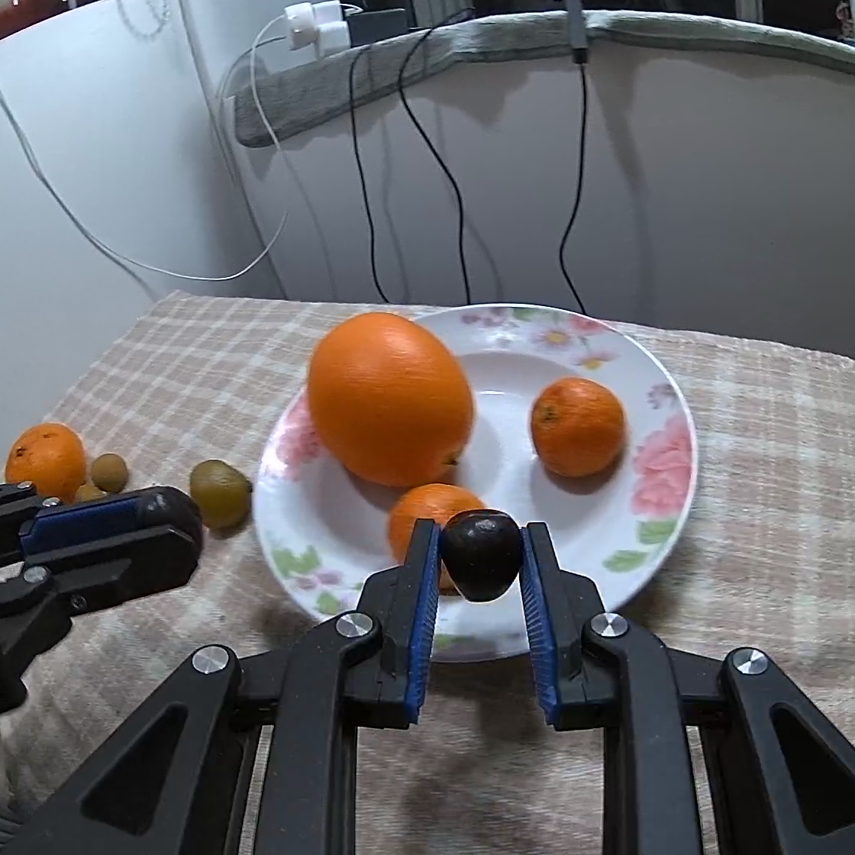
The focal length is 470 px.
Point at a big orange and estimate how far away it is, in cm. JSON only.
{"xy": [392, 408], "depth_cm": 16.6}
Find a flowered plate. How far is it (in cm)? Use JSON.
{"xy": [320, 521], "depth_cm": 17.9}
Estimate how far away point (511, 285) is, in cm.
49.4
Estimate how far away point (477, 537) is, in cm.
10.8
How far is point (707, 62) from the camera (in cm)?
25.7
